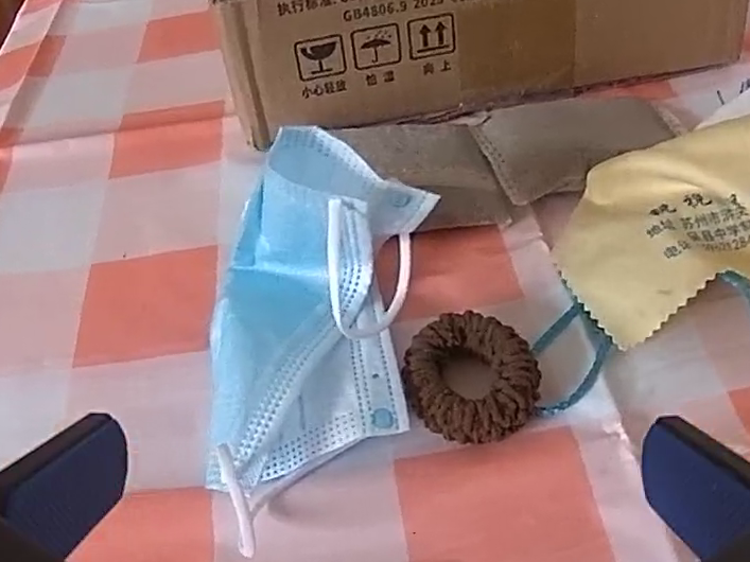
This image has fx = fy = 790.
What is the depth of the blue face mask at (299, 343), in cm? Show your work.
True span ≈ 6.0 cm
Opposite edges: (211, 332), (395, 356)
Apparent span = √((395 - 211)² + (356 - 332)²) = 186 px
Distance from the camera = focal length · true span / apparent span = 790 · 6.0 / 186 = 25.5 cm
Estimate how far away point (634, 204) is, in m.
0.281
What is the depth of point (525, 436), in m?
0.232
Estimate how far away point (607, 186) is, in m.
0.292
